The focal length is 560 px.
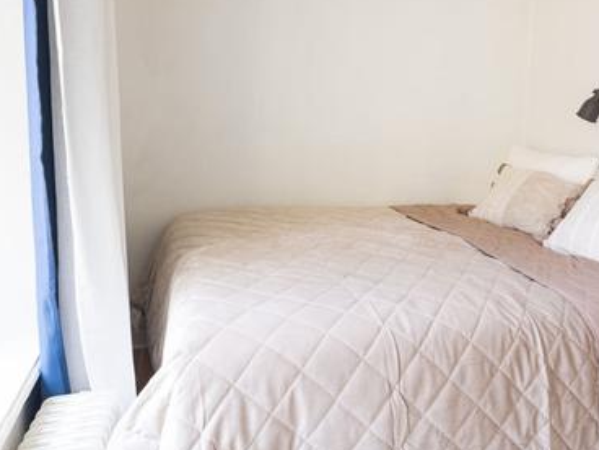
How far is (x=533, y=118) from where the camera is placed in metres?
3.09

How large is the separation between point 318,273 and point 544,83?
2.02 metres

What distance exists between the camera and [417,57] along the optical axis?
2.99m

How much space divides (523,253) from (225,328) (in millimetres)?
1200

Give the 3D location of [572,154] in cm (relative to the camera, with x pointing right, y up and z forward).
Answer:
(144, 37, 274)

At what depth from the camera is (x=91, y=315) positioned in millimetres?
1590

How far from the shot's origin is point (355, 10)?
2.87 meters

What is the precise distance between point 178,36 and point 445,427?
2148mm

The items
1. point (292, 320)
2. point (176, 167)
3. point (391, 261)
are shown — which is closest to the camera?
point (292, 320)

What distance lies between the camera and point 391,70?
9.76 ft

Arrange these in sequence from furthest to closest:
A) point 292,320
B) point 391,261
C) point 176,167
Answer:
point 176,167 → point 391,261 → point 292,320

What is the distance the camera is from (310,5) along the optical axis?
2.81 metres

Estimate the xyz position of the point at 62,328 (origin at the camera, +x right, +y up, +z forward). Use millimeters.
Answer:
(-637, -277, 1669)

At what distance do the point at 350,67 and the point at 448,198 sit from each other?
0.96 meters

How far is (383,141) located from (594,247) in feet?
4.52

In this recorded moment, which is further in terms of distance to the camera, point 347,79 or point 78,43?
point 347,79

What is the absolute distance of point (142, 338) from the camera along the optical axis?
8.61ft

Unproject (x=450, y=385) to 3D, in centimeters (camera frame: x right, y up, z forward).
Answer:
(38, -40, 138)

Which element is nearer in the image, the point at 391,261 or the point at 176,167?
the point at 391,261

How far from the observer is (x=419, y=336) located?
1.40m

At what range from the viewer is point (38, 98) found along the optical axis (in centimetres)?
148

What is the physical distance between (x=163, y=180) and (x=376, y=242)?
3.89 feet

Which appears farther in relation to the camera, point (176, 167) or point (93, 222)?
point (176, 167)
